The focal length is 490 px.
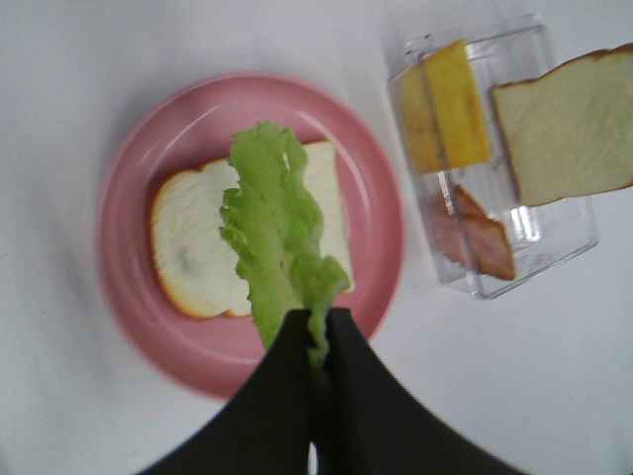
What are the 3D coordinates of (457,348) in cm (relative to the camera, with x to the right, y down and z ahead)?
(12.1, 11.2, 41.4)

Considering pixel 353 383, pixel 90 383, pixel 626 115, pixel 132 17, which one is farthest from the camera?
pixel 626 115

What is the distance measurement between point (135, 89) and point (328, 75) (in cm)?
14.2

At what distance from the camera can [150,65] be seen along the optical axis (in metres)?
0.322

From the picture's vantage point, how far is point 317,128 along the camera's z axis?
0.360 meters

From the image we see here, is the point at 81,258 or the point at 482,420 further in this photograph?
the point at 482,420

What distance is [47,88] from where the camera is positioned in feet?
0.976

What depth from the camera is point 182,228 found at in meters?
0.299

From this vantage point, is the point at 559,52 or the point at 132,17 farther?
the point at 559,52

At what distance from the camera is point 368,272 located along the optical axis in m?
0.368

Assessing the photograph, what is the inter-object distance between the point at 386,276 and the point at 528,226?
0.174 meters

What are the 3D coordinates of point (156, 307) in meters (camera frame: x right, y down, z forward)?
(-0.098, 0.057, 0.306)

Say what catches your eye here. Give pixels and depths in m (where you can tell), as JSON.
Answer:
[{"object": "pink plate", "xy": [130, 308], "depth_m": 0.293}, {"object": "white bread slice", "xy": [189, 248], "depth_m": 0.299}, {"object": "lettuce", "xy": [272, 228]}]

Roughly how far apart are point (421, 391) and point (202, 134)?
0.264 metres

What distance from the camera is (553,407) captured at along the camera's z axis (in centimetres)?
45.4

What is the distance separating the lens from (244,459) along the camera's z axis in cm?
6.2

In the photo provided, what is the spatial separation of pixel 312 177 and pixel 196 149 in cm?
8.0

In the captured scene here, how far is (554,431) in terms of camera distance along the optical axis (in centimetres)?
45.3
